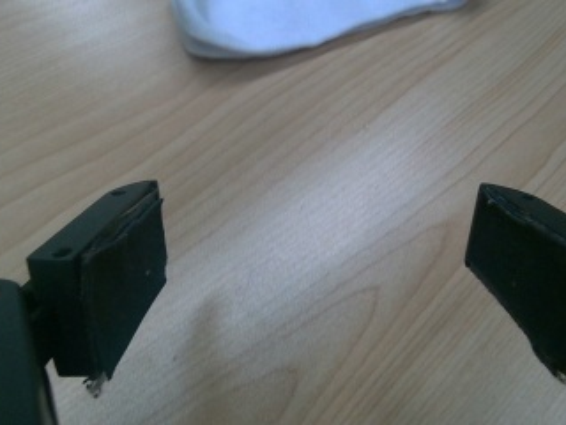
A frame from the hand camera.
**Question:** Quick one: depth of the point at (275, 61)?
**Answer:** 189 mm

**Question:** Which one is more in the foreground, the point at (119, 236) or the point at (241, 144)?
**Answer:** The point at (119, 236)

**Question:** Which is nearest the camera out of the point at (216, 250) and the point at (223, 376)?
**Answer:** The point at (223, 376)

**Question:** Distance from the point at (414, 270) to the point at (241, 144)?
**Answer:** 87 mm

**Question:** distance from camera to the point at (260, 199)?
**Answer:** 153 mm

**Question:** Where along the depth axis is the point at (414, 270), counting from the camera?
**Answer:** 139 mm

